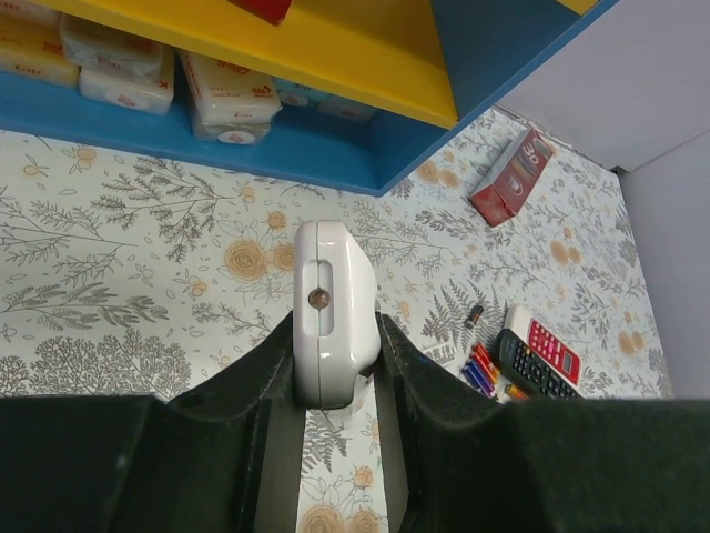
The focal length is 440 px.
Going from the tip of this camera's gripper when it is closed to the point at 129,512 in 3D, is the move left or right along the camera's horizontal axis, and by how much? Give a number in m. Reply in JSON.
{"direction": "left", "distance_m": 0.016}

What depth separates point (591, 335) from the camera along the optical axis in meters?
0.634

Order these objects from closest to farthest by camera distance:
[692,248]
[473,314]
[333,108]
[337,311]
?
[337,311], [333,108], [473,314], [692,248]

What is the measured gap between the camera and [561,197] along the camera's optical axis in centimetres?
72.6

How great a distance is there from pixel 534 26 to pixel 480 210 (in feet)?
0.933

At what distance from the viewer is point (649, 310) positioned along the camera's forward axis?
74.9 cm

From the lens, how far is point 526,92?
0.725m

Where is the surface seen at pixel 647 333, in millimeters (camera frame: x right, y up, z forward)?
(502, -105, 718)

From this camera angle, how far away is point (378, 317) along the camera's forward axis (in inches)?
5.36

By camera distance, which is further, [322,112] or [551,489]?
[322,112]

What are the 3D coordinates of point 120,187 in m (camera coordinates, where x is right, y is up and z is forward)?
(-0.189, 0.070, 0.362)

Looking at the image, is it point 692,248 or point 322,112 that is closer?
point 322,112

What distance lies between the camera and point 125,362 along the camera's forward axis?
1.052 ft

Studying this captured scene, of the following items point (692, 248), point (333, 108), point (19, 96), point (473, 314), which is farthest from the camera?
point (692, 248)

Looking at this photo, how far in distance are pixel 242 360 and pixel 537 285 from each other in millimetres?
586

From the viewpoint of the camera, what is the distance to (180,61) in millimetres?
402

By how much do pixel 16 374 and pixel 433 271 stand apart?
1.312ft

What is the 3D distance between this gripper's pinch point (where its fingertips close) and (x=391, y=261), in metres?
0.340

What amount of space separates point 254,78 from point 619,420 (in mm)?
410

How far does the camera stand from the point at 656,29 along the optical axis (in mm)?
610

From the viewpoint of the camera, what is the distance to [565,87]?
713 millimetres

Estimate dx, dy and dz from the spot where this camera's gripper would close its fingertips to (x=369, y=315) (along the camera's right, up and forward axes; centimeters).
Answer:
(0.7, 0.7, -4.0)

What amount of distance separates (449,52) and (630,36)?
40.0cm

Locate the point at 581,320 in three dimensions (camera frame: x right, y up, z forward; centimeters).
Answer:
(34.6, -7.3, 63.4)

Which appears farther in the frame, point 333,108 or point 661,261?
point 661,261

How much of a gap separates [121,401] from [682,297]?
953 millimetres

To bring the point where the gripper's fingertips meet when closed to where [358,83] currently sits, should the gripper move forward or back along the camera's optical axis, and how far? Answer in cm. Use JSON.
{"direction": "forward", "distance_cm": 18.9}
